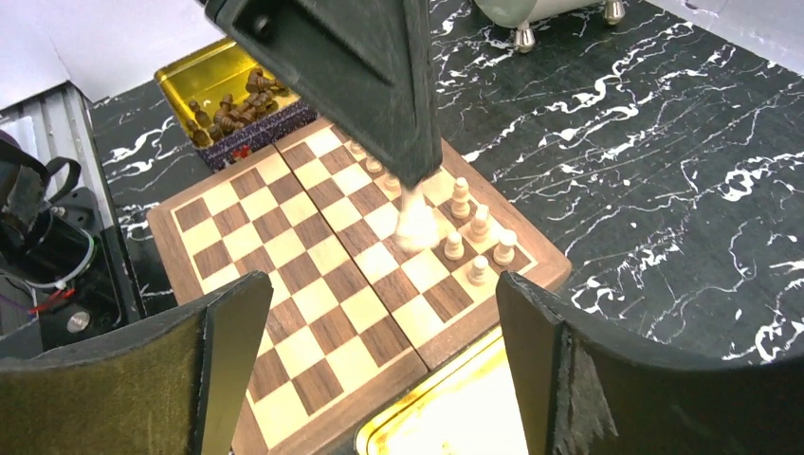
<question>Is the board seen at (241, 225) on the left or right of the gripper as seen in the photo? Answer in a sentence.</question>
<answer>From the hand's current position, the board seen at (241, 225) is to the left.</answer>
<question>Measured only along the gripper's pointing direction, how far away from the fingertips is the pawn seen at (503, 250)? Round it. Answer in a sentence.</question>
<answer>For the fingertips to be even with the pawn seen at (503, 250), the arm must advance 0.11 metres.</answer>
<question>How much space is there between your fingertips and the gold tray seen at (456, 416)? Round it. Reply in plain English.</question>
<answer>Straight-line range from the fingertips to the gold tray seen at (456, 416): 0.19 metres.</answer>
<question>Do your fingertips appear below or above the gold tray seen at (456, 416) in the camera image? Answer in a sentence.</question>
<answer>In the camera image, the fingertips are above the gold tray seen at (456, 416).</answer>
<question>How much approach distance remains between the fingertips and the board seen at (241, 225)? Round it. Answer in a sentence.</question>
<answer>The axial distance from the jaws to the board seen at (241, 225) is 0.17 metres.</answer>
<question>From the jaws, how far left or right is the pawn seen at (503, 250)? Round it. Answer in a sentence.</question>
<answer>The horizontal offset in the image from the tool tip to the pawn seen at (503, 250) is 0.09 metres right.</answer>
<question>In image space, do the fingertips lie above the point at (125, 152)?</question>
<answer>No.</answer>
